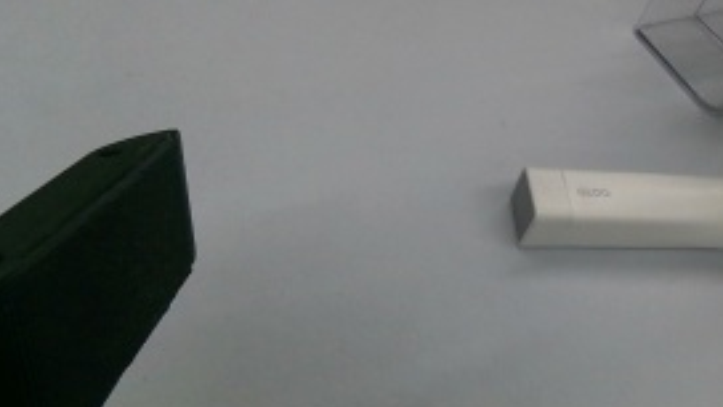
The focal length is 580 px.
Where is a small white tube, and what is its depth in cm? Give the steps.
Position in the image: (580, 208)
Edge pixels: (631, 245), (633, 173)
Span in pixels = sqrt((633 - 631)^2 + (245 - 173)^2) = 72 px
Physical span ≈ 2.3 cm
Distance = focal length * physical span / span in pixels = 580 * 2.3 / 72 = 18.5 cm
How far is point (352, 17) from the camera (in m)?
0.24
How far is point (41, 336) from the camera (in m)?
0.06
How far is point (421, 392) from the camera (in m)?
0.15
